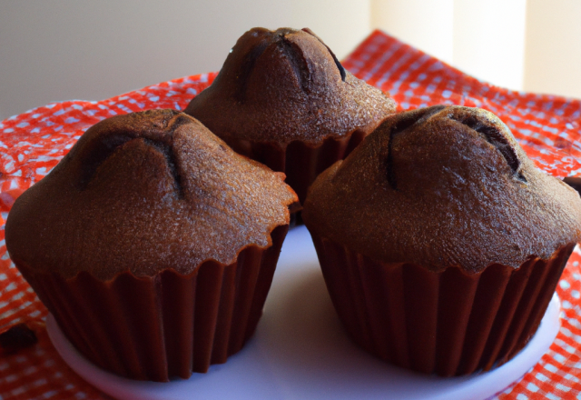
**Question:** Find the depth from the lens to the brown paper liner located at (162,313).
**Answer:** The depth is 9.4 inches.

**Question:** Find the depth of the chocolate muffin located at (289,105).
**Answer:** The depth is 12.0 inches.

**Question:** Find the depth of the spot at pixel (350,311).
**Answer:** The depth is 10.1 inches.

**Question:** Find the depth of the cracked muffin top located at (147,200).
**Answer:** The depth is 9.3 inches.

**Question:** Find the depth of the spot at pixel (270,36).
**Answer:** The depth is 12.4 inches.

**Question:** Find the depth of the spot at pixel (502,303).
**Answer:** The depth is 9.5 inches.

